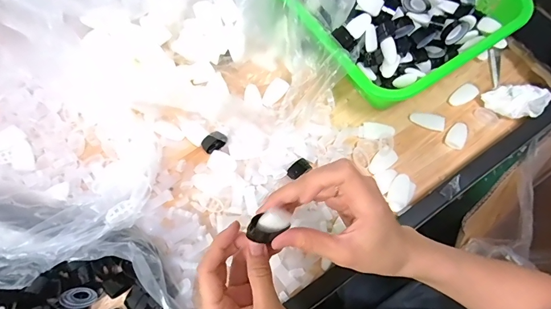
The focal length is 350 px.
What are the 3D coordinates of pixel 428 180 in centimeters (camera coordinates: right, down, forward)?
(19.7, 3.4, 45.5)

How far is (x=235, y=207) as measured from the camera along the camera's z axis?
44.0cm

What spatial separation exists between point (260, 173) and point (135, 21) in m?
0.287

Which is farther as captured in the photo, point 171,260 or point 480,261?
point 171,260

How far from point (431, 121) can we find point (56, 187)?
1.639 ft

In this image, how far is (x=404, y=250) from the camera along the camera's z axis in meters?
0.289

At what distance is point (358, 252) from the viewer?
0.276m

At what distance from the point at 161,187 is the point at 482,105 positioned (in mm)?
457

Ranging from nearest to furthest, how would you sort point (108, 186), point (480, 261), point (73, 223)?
point (480, 261)
point (73, 223)
point (108, 186)

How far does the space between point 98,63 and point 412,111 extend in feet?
1.488

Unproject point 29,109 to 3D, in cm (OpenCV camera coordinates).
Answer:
(-35.4, -6.5, 51.0)

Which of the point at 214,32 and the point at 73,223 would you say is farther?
the point at 214,32

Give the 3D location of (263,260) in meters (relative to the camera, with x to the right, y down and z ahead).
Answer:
(-0.009, 0.085, 0.285)

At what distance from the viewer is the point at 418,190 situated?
44.7cm

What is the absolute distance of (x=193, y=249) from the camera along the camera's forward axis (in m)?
0.417

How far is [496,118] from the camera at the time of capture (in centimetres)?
49.3

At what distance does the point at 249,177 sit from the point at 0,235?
265 millimetres

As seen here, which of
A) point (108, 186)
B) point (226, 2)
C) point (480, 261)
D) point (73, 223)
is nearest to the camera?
point (480, 261)

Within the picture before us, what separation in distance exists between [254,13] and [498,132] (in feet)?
1.243

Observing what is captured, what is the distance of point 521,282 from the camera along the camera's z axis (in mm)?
340

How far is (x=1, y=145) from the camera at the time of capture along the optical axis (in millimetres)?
467

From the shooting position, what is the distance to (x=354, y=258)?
0.277 m

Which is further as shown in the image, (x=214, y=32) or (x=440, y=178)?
(x=214, y=32)
